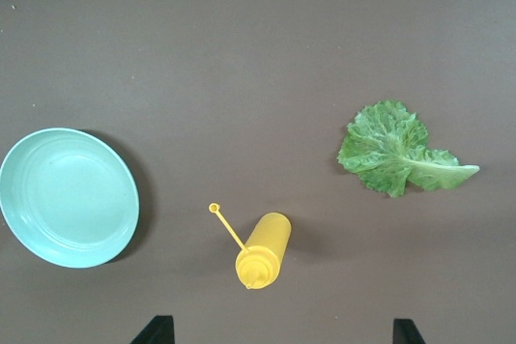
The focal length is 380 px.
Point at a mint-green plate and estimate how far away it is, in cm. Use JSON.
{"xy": [70, 203], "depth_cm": 53.5}
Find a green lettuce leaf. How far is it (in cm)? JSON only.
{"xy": [383, 150], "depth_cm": 48.8}
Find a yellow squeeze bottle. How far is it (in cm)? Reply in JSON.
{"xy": [261, 256], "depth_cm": 38.6}
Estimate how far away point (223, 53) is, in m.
0.489
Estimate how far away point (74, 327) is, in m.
0.584
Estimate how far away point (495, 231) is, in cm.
52.1
